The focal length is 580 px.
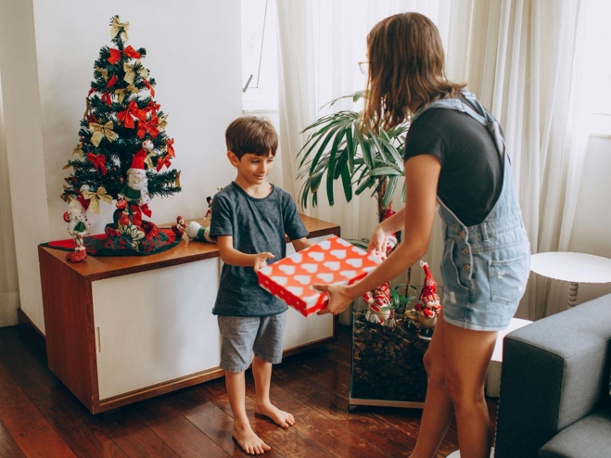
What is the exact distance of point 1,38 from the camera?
2.41 metres

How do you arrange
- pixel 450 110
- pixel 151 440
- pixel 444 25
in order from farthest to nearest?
pixel 444 25 > pixel 151 440 > pixel 450 110

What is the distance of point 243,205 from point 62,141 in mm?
877

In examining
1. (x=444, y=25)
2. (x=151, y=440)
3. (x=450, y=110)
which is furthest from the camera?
(x=444, y=25)

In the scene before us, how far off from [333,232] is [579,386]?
130 centimetres

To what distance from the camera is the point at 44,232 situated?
2323mm

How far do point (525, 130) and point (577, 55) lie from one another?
312 mm

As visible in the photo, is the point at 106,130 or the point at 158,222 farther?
the point at 158,222

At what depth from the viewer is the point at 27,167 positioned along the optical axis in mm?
2378

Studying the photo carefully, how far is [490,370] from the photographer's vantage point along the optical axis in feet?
7.23

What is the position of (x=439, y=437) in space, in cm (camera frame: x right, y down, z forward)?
(38, 59, 165)

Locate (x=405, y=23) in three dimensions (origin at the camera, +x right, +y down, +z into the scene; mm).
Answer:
(221, -453, 1271)

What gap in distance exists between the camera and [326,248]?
5.76ft

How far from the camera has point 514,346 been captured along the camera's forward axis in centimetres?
142

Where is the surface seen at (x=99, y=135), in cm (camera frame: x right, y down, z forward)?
(-72, -33, 201)

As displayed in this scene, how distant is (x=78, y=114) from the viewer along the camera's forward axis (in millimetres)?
2249

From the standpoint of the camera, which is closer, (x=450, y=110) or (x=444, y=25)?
(x=450, y=110)

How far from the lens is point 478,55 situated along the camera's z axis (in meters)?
2.22

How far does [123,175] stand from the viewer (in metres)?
2.12

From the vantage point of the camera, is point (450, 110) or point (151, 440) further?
point (151, 440)

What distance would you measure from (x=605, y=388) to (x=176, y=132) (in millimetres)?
1889

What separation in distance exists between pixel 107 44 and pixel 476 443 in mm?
1933

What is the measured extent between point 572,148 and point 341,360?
1.28 m
